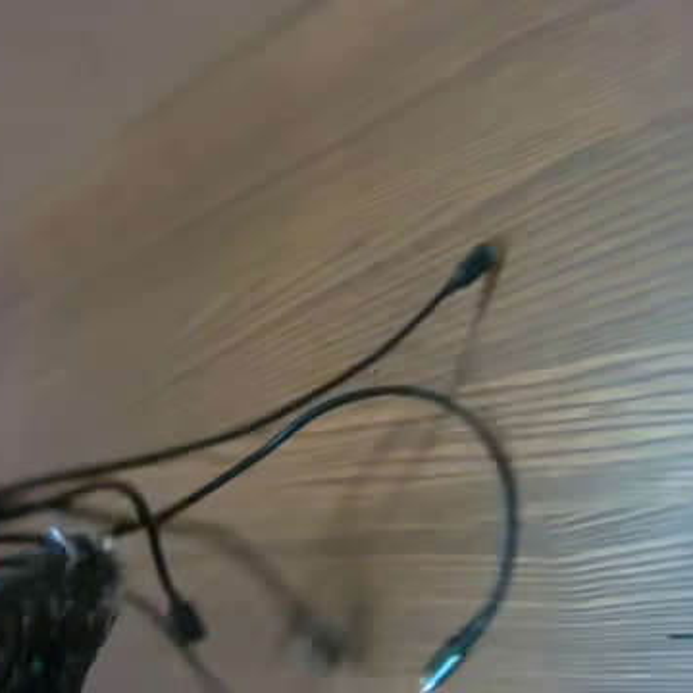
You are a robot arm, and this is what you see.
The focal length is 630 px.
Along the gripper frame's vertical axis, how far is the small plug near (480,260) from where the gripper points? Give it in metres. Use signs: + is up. -0.036
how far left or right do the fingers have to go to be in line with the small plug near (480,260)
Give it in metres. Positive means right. 0.027
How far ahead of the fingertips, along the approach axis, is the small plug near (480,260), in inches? 11.0
